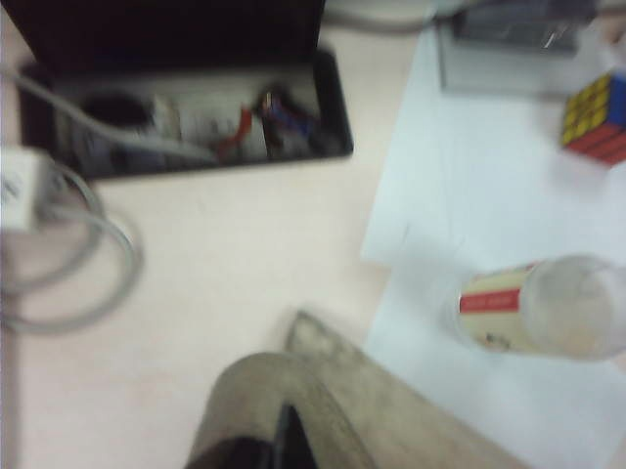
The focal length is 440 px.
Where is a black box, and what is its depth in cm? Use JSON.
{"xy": [231, 77], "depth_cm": 40.5}
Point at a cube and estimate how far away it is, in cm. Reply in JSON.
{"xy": [594, 121], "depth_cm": 39.3}
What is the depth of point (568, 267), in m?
0.23
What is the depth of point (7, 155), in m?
0.30
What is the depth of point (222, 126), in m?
0.40
